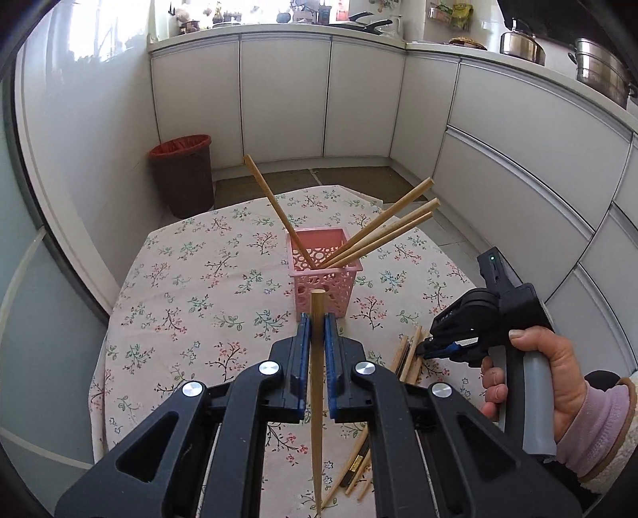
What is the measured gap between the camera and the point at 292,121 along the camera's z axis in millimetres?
1017

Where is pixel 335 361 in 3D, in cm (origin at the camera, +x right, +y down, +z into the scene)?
(0.6, 3.5, 8.1)

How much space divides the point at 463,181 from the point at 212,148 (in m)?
1.11

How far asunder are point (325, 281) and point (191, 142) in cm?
96.8

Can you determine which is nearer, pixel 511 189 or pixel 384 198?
pixel 511 189

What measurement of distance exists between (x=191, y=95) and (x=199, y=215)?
2.441ft

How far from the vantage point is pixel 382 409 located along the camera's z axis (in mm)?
59

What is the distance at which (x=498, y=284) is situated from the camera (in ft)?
0.61

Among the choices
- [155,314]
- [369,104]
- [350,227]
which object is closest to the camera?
[155,314]

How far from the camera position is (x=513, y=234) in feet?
2.12

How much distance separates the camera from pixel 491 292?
177 millimetres

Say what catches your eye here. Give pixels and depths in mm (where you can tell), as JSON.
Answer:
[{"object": "pink perforated basket", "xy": [325, 281], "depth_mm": 266}, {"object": "floral cloth", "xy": [191, 287], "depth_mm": 345}, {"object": "red liner", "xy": [189, 143]}, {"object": "wooden chopstick", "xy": [316, 399], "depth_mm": 145}]

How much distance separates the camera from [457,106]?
28.29 inches

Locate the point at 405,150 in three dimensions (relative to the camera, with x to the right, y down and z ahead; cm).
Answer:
(45.0, -57.4, 114.0)

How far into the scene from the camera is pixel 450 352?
9.05 inches

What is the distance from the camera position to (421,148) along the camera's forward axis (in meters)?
1.02

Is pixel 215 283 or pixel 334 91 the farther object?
pixel 334 91

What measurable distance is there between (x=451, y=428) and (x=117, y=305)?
45.0cm
